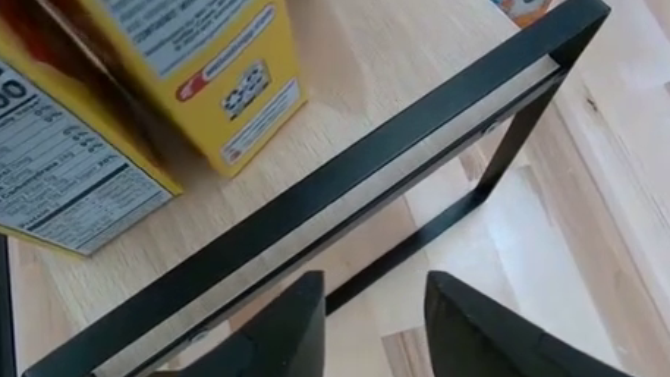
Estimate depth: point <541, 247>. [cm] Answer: 30.6 centimetres
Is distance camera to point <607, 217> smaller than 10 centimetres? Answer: No
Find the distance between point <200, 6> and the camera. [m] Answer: 0.105 metres
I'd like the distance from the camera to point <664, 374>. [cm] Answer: 27.3 centimetres
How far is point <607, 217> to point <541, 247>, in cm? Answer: 4.8 centimetres
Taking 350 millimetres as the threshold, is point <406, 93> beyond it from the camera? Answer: No
